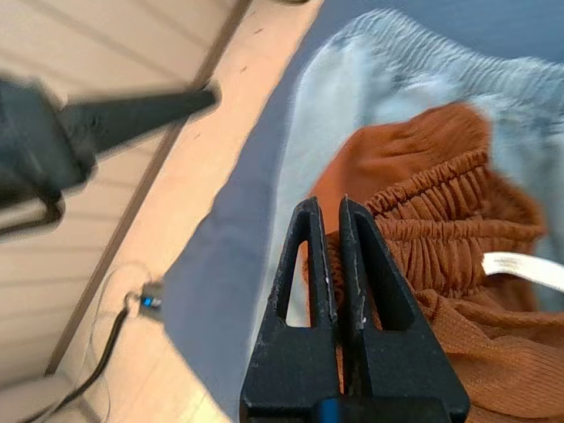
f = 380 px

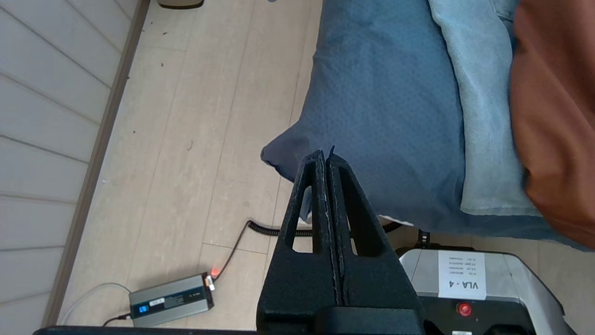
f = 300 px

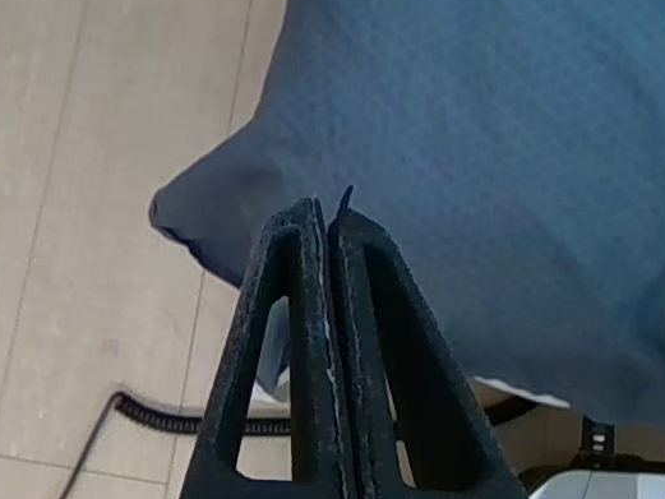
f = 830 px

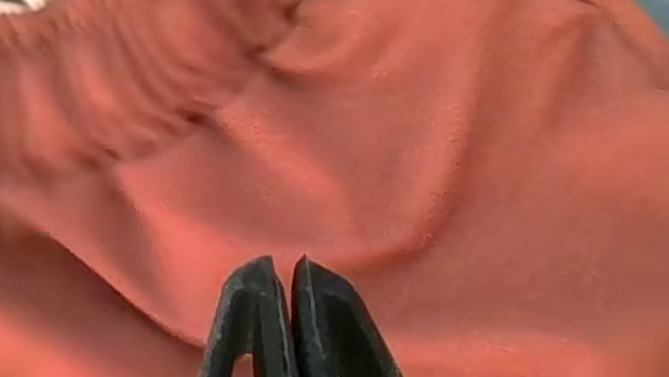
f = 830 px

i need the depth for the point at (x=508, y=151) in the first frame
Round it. Seen from the camera, the point at (x=508, y=151) in the first frame lies at a depth of 24 cm.
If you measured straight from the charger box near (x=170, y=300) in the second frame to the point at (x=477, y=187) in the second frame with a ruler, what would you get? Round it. The vector from the charger box near (x=170, y=300) in the second frame to the point at (x=477, y=187) in the second frame has a length of 91 cm.
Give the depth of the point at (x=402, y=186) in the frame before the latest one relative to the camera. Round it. From the look of it, the point at (x=402, y=186) in the frame before the latest one is 41 cm from the camera.
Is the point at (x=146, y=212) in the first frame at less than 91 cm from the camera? no
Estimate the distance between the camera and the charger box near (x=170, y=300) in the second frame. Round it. The charger box near (x=170, y=300) in the second frame lies at roughly 93 cm from the camera.
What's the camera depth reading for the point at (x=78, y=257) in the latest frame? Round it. The point at (x=78, y=257) in the latest frame sits 20 cm from the camera.
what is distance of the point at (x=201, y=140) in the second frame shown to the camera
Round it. The range from the camera to the point at (x=201, y=140) in the second frame shown is 105 cm.
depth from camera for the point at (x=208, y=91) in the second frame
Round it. The point at (x=208, y=91) in the second frame is at a depth of 109 cm.
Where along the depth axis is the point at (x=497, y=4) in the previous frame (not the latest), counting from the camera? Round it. The depth of the point at (x=497, y=4) in the previous frame (not the latest) is 39 cm.
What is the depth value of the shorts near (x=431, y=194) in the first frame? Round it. The depth of the shorts near (x=431, y=194) in the first frame is 18 cm.
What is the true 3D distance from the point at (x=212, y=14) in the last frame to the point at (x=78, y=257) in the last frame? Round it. The estimated distance from the point at (x=78, y=257) in the last frame to the point at (x=212, y=14) in the last frame is 7 cm.
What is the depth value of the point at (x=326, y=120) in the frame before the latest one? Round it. Measured from the camera, the point at (x=326, y=120) in the frame before the latest one is 41 cm away.
